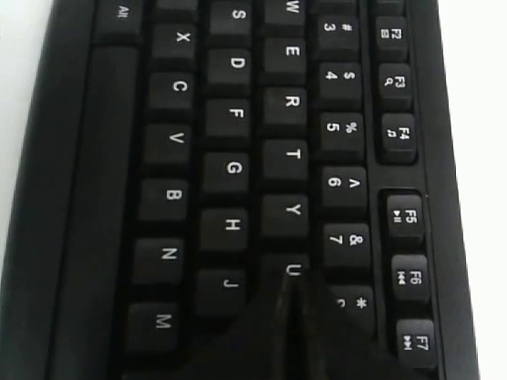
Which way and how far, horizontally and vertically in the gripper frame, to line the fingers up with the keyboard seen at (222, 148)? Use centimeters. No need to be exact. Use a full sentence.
It's 2 centimeters left and 4 centimeters up in the gripper's frame.
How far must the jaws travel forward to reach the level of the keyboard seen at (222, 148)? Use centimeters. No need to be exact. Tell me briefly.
4 centimeters more.
